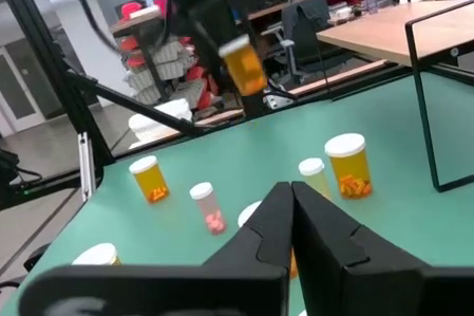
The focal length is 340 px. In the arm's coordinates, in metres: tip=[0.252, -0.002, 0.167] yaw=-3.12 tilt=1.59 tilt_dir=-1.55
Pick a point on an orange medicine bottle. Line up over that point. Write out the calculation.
Orange medicine bottle: at (239, 55)
Where the gripper would land: below the picture
Offset right in the picture ≈ -0.030 m
Offset up in the picture ≈ 0.354 m
Picture right, in the arm's axes = (cos(yaw), sin(yaw)) = (cos(-3.12), sin(-3.12)) = (-1.000, -0.022)
Picture up, in the arm's axes = (-sin(yaw), cos(yaw)) = (0.022, -1.000)
Move = offset right × picture right + offset up × picture up = -0.030 × (-1.000, -0.022) + 0.354 × (0.022, -1.000) = (0.038, -0.353) m
Goal = tip + move = (0.252, -0.002) + (0.038, -0.353) = (0.290, -0.355) m
Length of the move = √(0.038² + (-0.353)²) = 0.355 m
Lined up before moving (within 0.02 m)? 0.355 ≥ 0.02, so no
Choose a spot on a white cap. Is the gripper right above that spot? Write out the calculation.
White cap: at (344, 145)
Where the gripper would land: below the picture
Offset right in the picture ≈ 0.057 m
Offset up in the picture ≈ 0.261 m
Picture right, in the arm's axes = (cos(yaw), sin(yaw)) = (cos(-3.12), sin(-3.12)) = (-1.000, -0.022)
Picture up, in the arm's axes = (-sin(yaw), cos(yaw)) = (0.022, -1.000)
Move = offset right × picture right + offset up × picture up = 0.057 × (-1.000, -0.022) + 0.261 × (0.022, -1.000) = (-0.051, -0.262) m
Goal = tip + move = (0.252, -0.002) + (-0.051, -0.262) = (0.201, -0.264) m
Length of the move = √((-0.051)² + (-0.262)²) = 0.267 m
Lined up (within 0.02 m)? 0.267 ≥ 0.02, so no
